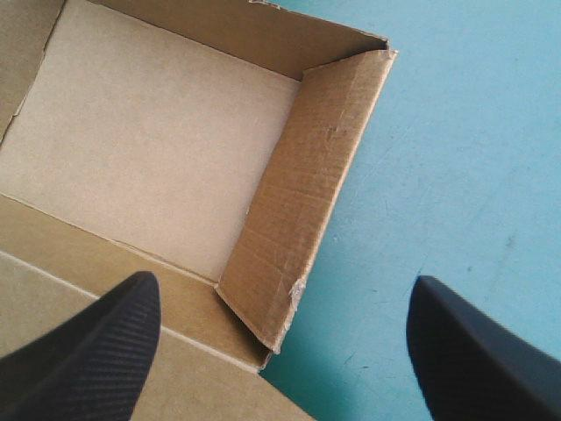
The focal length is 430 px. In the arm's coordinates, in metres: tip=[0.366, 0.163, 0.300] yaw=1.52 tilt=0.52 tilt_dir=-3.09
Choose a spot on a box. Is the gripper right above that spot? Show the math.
Box: at (181, 135)
Spot straight below the gripper: (292, 281)
Gap right in the image ≈ -0.094 m
Gap up in the image ≈ 0.107 m
Image right, in the arm's axes = (cos(yaw), sin(yaw)) = (cos(1.52), sin(1.52)) = (0.051, 0.999)
Image up, in the arm's axes = (-sin(yaw), cos(yaw)) = (-0.999, 0.051)
Move = gap right × image right + gap up × image up = -0.094 × (0.051, 0.999) + 0.107 × (-0.999, 0.051) = (-0.112, -0.088) m
Goal = tip + move = (0.366, 0.163) + (-0.112, -0.088) = (0.254, 0.075) m
Length of the move = √((-0.112)² + (-0.088)²) = 0.142 m
Lined up (within 0.02 m)? 0.142 ≥ 0.02, so no
